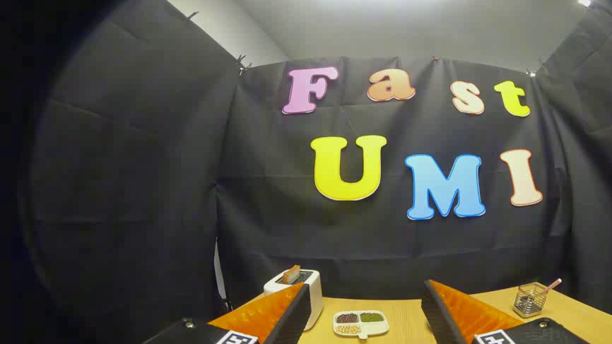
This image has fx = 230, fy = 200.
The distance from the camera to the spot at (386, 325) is 45.7 centimeters.
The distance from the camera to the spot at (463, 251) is 68.3 centimeters.
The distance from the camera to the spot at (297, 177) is 95.3 centimeters.
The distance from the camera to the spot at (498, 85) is 81.2 centimeters.
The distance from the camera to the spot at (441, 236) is 72.8 centimeters.
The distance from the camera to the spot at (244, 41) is 148.0 centimeters.
